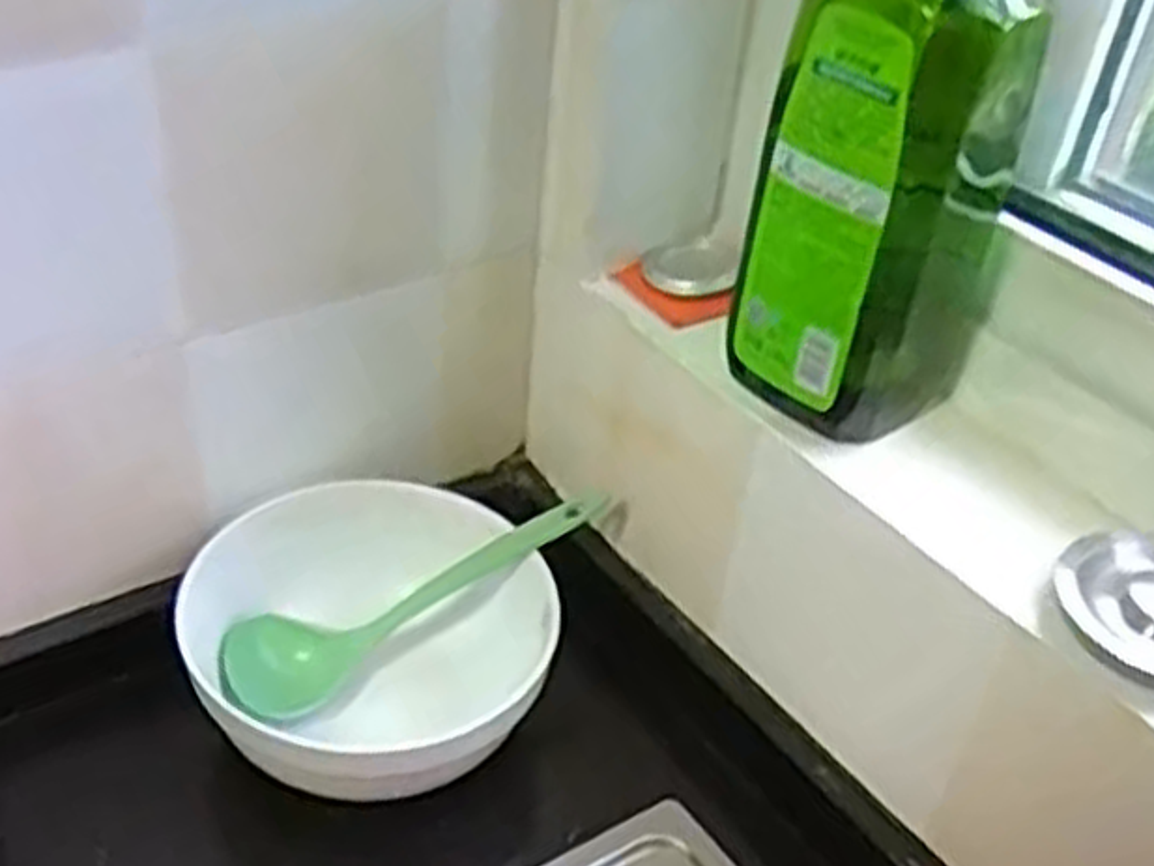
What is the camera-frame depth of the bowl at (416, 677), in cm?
70.3
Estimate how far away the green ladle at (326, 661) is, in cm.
72.3
